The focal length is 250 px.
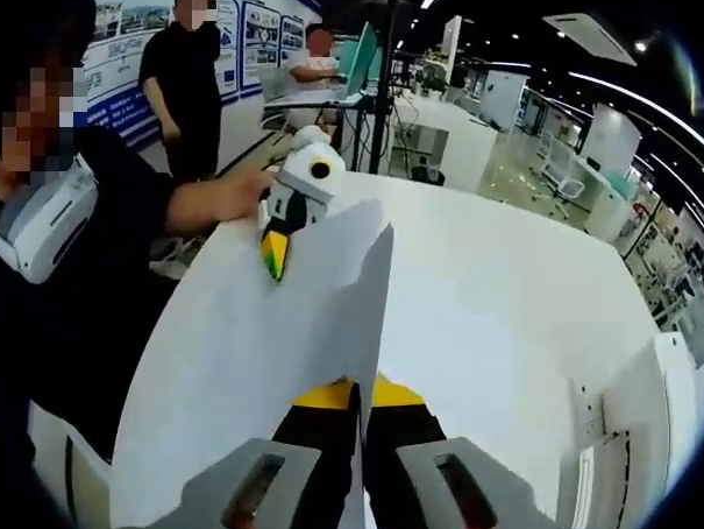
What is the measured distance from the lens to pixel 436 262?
0.347 metres

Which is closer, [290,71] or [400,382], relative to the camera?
[400,382]

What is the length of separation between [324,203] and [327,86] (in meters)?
1.702

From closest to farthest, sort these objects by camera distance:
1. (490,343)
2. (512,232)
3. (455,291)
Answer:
(490,343) → (455,291) → (512,232)

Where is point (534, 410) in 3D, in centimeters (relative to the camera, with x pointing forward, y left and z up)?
(18.8, -21.3, -17.1)

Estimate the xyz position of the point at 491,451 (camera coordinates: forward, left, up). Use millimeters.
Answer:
(163, -140, -190)

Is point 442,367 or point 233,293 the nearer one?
point 442,367

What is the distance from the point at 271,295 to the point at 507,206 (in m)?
0.563

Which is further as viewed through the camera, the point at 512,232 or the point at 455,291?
the point at 512,232

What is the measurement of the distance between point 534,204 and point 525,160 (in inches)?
74.66

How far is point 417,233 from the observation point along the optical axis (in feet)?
1.280

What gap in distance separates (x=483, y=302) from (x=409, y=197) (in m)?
0.262

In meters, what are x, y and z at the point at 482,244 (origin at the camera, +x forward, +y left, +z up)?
(0.390, -0.231, 0.037)

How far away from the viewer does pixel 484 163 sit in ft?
5.376

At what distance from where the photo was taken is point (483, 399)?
0.206m

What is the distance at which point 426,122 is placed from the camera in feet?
5.129

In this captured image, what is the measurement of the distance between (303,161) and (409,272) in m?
0.199

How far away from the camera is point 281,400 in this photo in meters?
0.200

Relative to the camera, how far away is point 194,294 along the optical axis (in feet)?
0.893

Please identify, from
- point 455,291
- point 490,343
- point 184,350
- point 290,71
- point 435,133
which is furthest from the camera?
point 435,133

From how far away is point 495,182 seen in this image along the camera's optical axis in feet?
8.635

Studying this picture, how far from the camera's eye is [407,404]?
82 millimetres

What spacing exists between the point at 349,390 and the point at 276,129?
6.953ft
